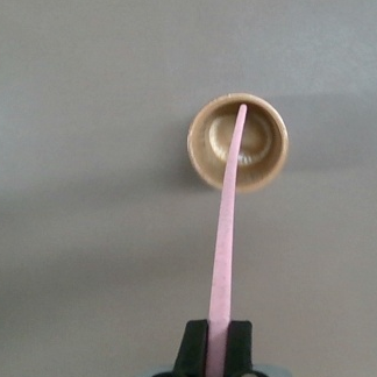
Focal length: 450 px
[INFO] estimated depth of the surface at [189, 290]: 20.5 inches
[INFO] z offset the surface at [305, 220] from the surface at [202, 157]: 3.5 inches
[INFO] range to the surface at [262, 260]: 19.8 inches
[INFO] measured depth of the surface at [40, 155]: 20.4 inches
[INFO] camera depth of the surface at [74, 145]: 20.1 inches
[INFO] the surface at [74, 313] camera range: 21.5 inches
